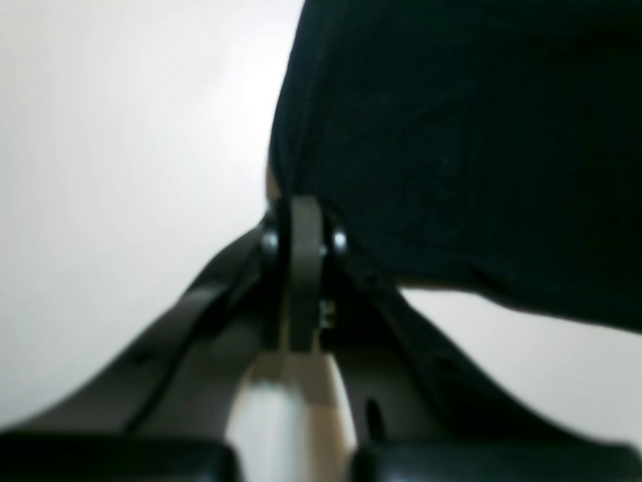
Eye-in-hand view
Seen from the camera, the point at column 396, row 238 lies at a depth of 13.9cm.
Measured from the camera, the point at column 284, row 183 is 13.2cm away.
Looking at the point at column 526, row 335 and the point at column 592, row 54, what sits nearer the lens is the point at column 526, row 335.
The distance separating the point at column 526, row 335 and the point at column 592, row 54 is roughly 13.4cm.
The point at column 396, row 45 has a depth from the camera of 15.6cm.
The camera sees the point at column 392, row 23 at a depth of 15.6cm.
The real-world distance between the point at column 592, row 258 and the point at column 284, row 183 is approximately 13.4cm.
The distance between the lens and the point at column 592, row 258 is 16.1cm.
